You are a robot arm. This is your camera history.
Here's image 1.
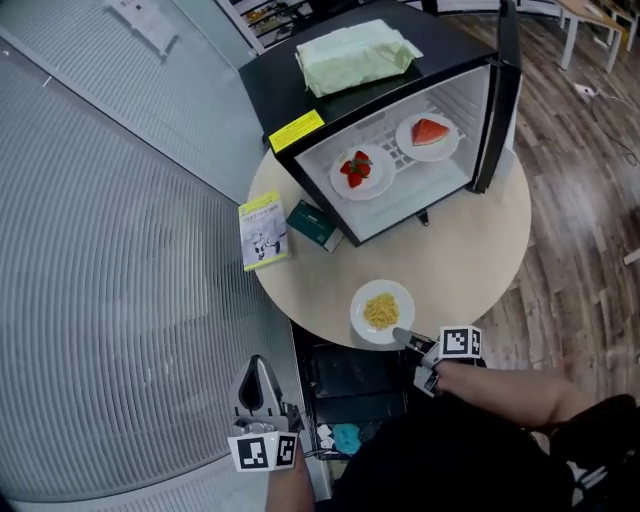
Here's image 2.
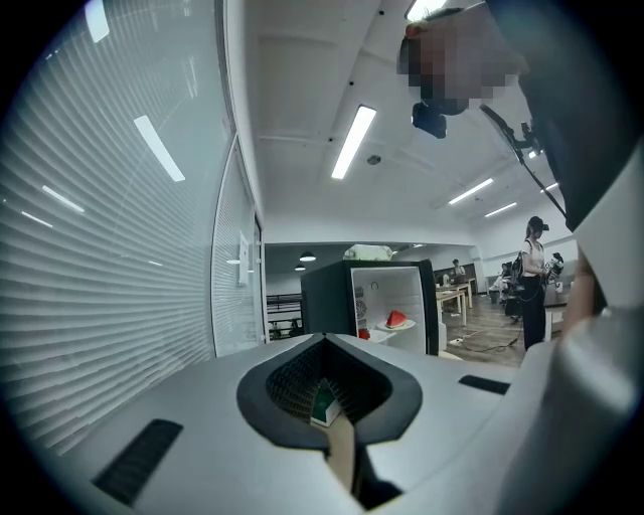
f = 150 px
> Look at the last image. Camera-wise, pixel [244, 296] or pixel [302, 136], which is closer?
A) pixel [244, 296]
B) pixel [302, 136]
A
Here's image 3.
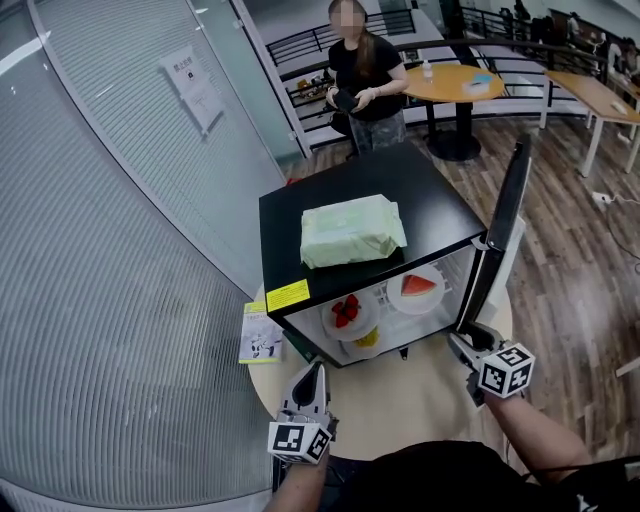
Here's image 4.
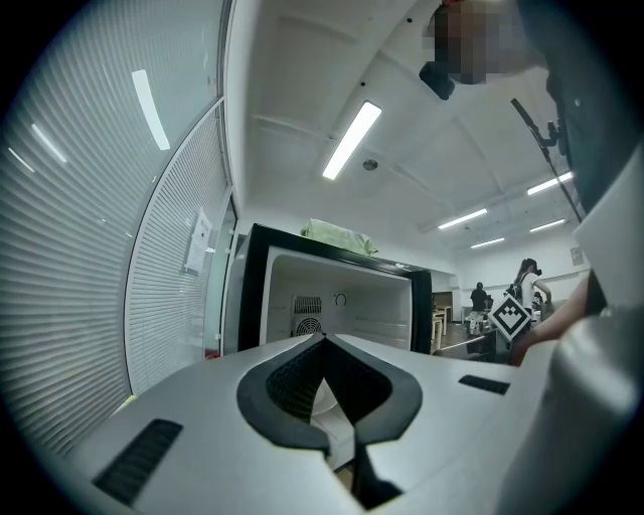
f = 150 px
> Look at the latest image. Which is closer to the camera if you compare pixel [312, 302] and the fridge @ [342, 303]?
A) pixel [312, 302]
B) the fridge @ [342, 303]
A
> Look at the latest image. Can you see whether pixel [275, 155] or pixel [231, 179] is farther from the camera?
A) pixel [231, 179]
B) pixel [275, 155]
B
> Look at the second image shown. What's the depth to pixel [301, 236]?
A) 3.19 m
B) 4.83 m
A
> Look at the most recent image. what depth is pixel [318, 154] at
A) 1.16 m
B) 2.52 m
B
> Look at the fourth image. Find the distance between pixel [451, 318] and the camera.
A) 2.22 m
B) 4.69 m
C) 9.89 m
B
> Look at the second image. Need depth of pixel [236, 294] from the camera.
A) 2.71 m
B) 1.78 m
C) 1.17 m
C
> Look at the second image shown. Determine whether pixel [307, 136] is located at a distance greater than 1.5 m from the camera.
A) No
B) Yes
B
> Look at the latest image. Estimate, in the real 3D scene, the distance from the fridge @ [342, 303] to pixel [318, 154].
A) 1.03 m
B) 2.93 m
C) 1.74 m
B
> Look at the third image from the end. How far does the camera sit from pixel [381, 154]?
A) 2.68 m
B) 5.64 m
A
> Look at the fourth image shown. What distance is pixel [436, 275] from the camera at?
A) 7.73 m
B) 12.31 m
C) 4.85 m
C
